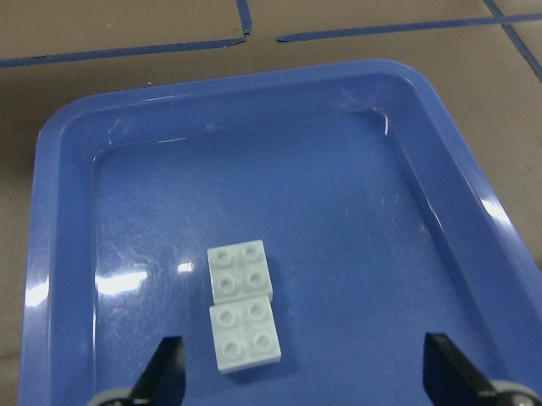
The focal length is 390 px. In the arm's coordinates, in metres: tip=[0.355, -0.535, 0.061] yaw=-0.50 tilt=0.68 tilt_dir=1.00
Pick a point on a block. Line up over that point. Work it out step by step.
Block: at (246, 337)
Where the gripper would land: (289, 371)
Error right in the picture ≈ -0.024 m
Error up in the picture ≈ 0.013 m
Picture right, in the arm's axes = (cos(yaw), sin(yaw)) = (cos(-0.50), sin(-0.50)) = (0.878, -0.479)
Picture up, in the arm's axes = (-sin(yaw), cos(yaw)) = (0.479, 0.878)
Move = error right × picture right + error up × picture up = -0.024 × (0.878, -0.479) + 0.013 × (0.479, 0.878) = (-0.015, 0.023) m
Target = tip + move = (0.355, -0.535) + (-0.015, 0.023) = (0.340, -0.512) m
Length of the move = √((-0.015)² + 0.023²) = 0.027 m
Already lined up (within 0.02 m)? 0.027 ≥ 0.02, so no
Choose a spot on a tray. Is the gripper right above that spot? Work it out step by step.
Tray: at (341, 164)
Where the gripper would land: (289, 371)
Error right in the picture ≈ 0.041 m
Error up in the picture ≈ 0.136 m
Picture right, in the arm's axes = (cos(yaw), sin(yaw)) = (cos(-0.50), sin(-0.50)) = (0.878, -0.479)
Picture up, in the arm's axes = (-sin(yaw), cos(yaw)) = (0.479, 0.878)
Move = error right × picture right + error up × picture up = 0.041 × (0.878, -0.479) + 0.136 × (0.479, 0.878) = (0.101, 0.100) m
Target = tip + move = (0.355, -0.535) + (0.101, 0.100) = (0.456, -0.435) m
Length of the move = √(0.101² + 0.100²) = 0.142 m
Lined up (within 0.02 m)? 0.142 ≥ 0.02, so no
